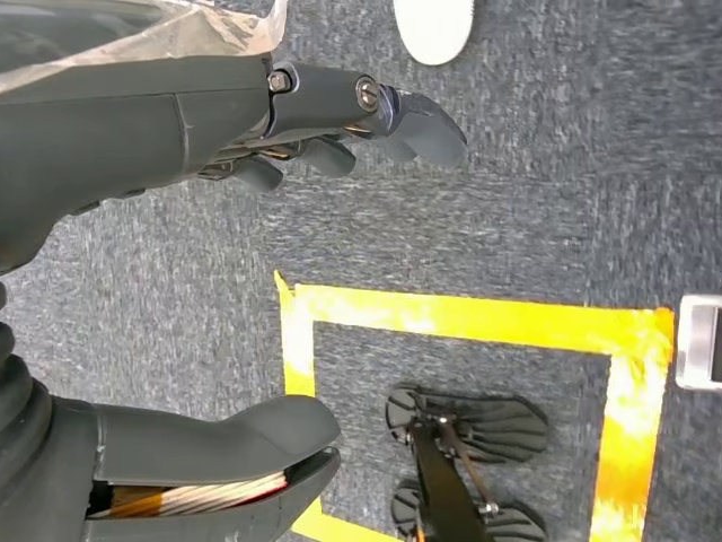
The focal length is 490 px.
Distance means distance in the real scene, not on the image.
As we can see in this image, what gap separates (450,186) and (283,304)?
347 mm

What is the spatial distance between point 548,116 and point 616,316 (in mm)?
264

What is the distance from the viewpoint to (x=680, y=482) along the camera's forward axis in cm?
63.6

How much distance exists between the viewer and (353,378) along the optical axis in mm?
805

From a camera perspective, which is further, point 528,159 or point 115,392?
point 115,392

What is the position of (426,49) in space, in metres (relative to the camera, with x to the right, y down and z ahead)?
(0.087, -0.294, 0.650)

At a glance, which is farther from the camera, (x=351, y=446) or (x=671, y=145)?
(x=351, y=446)

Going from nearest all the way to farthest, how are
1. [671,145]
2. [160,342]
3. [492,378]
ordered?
[671,145]
[492,378]
[160,342]

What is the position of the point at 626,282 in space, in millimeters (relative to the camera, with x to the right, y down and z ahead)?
(327, 15, 615)

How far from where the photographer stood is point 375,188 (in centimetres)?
72.4

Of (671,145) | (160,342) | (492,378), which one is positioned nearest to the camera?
(671,145)

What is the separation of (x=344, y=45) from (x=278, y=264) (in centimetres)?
35.7

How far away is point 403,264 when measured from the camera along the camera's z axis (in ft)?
2.392

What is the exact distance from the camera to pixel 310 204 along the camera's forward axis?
2.540 ft

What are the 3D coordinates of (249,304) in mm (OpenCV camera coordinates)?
(-200, 60, 865)

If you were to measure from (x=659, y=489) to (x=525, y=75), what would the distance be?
1.845ft

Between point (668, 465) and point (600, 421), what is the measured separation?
0.093 metres

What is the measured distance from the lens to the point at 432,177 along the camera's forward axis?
2.251 feet

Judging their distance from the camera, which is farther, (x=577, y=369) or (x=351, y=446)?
(x=351, y=446)

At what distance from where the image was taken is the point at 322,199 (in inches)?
30.11

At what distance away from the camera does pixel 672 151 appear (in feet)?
1.867

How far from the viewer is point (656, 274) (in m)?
0.600

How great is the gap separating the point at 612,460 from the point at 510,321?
22.8cm
